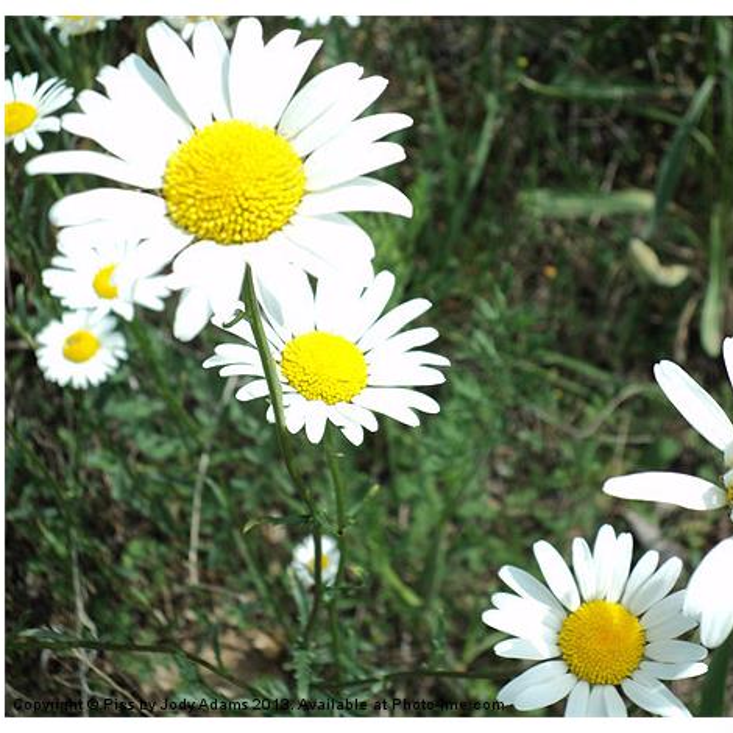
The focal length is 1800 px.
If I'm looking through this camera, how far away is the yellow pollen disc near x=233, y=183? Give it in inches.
Roughly 9.7 in.
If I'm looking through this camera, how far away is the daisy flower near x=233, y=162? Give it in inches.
Roughly 9.8 in.
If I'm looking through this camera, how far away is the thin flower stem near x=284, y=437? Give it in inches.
Roughly 10.2 in.
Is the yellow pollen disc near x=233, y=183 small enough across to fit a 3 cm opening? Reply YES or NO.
YES
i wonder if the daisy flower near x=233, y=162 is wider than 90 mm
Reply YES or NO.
NO
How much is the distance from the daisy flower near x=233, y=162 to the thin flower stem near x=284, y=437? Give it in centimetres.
roughly 4.0 cm
